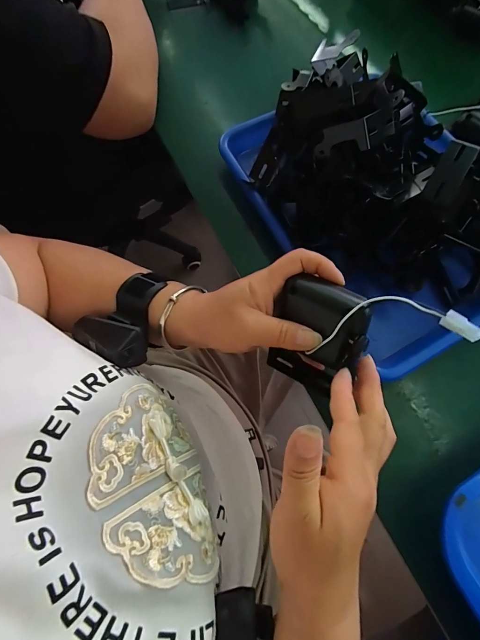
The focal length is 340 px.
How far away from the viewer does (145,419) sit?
0.851ft

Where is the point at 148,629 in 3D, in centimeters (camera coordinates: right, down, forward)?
(-4.5, 16.2, 20.2)

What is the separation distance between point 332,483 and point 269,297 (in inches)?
5.25

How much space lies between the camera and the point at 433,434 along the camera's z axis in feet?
0.955

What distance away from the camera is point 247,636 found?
229 millimetres

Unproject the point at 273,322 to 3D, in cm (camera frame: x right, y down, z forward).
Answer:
(2.8, 0.0, 25.6)

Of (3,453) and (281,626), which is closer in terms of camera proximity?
(3,453)

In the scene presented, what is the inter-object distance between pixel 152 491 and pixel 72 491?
0.164 ft

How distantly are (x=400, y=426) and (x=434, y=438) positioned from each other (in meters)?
0.030

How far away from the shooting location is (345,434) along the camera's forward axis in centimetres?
21.2

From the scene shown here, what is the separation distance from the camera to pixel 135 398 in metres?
0.261

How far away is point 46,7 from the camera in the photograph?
33.0cm

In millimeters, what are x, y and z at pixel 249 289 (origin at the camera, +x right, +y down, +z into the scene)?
(11, -26, 264)

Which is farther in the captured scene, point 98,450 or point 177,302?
point 177,302

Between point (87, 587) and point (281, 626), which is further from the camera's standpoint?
point (281, 626)

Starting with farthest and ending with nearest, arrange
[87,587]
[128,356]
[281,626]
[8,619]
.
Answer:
[128,356] → [281,626] → [87,587] → [8,619]

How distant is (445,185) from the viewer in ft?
0.868

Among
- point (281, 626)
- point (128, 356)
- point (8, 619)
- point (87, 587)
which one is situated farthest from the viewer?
point (128, 356)

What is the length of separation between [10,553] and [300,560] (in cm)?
14.2

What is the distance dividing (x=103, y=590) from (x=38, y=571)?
0.039 metres

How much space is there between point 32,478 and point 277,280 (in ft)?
0.624

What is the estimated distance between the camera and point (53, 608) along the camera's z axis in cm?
17.9

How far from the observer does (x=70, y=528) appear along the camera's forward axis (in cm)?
20.3
